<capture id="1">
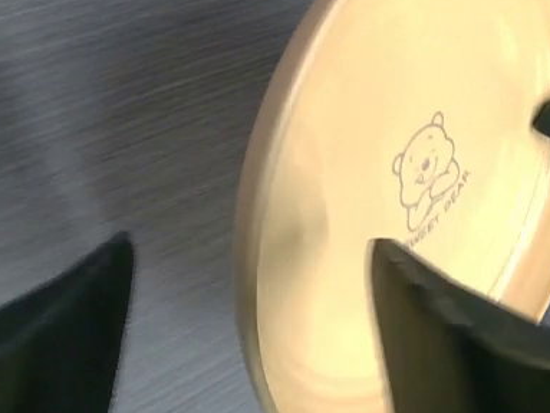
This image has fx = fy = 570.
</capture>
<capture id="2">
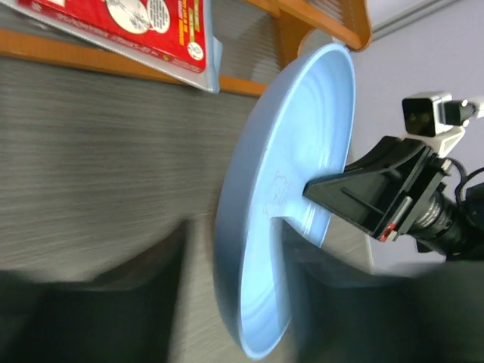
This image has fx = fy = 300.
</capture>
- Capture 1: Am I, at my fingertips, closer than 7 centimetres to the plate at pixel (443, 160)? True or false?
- False
